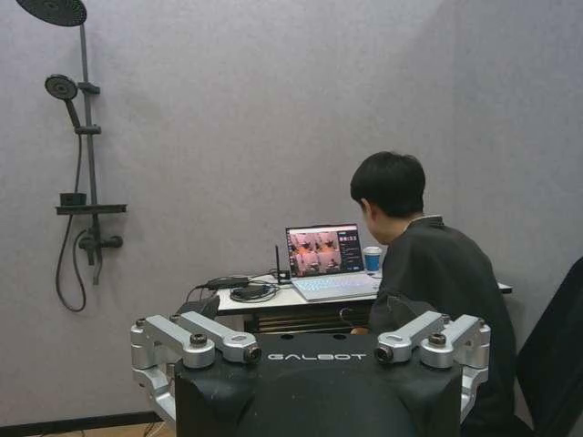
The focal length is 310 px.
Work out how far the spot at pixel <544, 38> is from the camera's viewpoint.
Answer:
Around 1078 mm
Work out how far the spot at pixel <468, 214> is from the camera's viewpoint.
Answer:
Around 1474 mm
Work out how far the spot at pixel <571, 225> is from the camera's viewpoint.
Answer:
Around 1004 mm
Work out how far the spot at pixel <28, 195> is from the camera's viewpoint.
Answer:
Around 1316 mm
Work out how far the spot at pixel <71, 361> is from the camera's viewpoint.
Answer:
Around 1374 mm
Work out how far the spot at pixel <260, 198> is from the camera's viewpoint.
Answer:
Around 1437 mm
